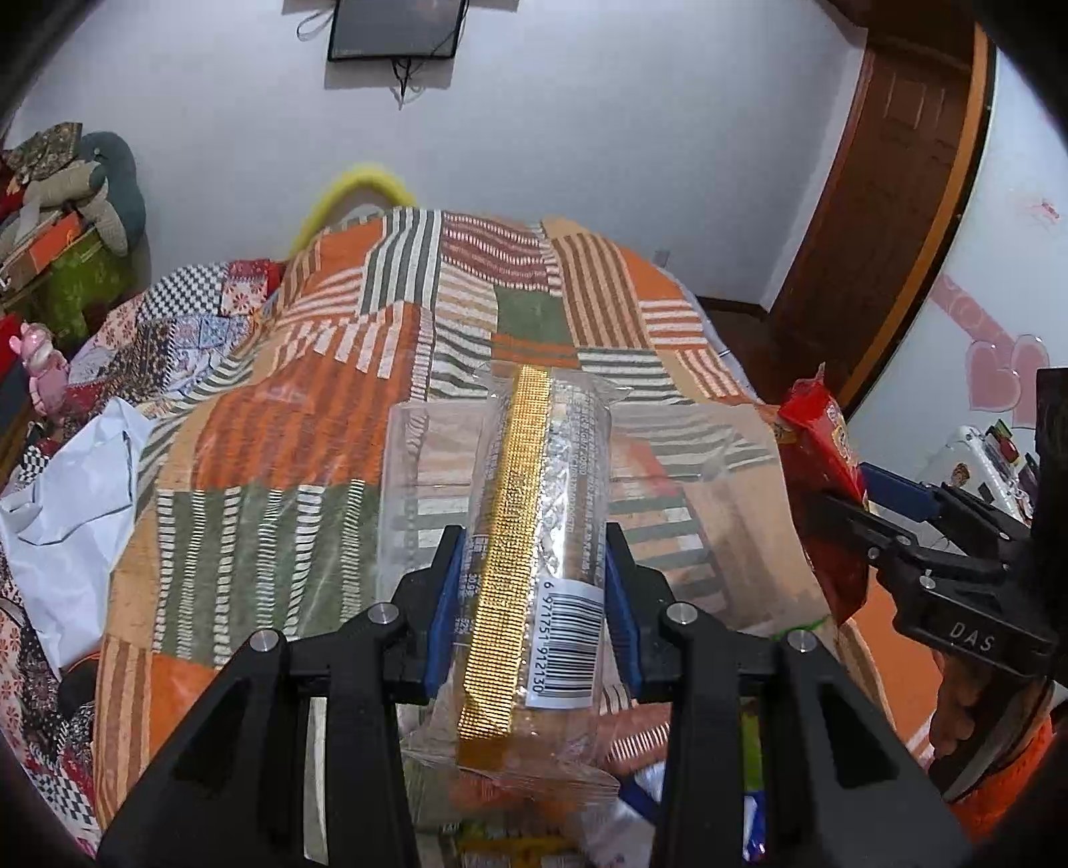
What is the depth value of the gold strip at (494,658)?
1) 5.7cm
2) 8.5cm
2
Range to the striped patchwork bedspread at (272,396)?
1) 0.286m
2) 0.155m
1
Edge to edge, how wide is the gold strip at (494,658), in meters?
0.012m
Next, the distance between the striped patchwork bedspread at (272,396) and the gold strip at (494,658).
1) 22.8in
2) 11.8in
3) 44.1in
2
